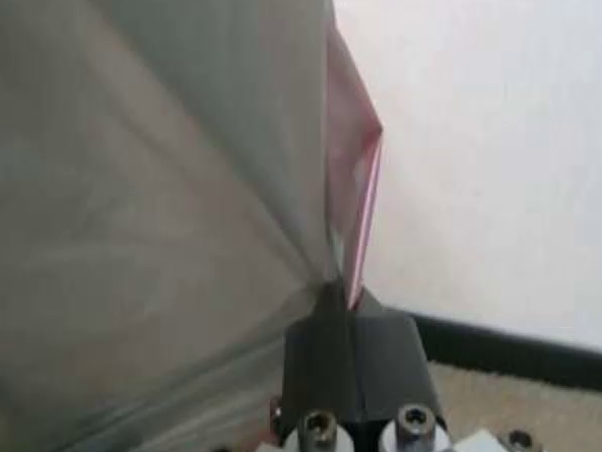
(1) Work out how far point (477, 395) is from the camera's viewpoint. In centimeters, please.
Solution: 65.7 centimeters.
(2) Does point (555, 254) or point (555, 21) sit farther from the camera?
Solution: Point (555, 254).
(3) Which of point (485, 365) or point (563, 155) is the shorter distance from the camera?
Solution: Point (563, 155).
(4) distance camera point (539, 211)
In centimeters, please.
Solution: 61.9 centimeters.
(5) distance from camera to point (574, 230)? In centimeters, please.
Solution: 62.2 centimeters.
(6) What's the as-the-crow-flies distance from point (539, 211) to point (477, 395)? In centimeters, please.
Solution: 19.9 centimeters.
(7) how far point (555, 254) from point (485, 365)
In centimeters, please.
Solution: 15.2 centimeters.
